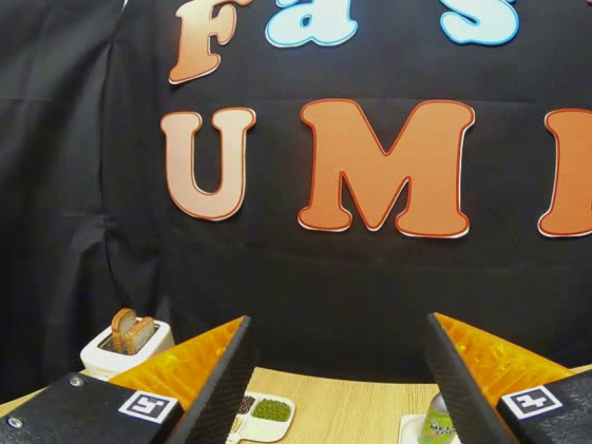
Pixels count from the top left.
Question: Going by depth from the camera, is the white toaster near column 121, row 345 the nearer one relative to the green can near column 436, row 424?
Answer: No

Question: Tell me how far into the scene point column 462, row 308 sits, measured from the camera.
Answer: 0.641 metres

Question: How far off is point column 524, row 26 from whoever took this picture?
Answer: 0.467 metres

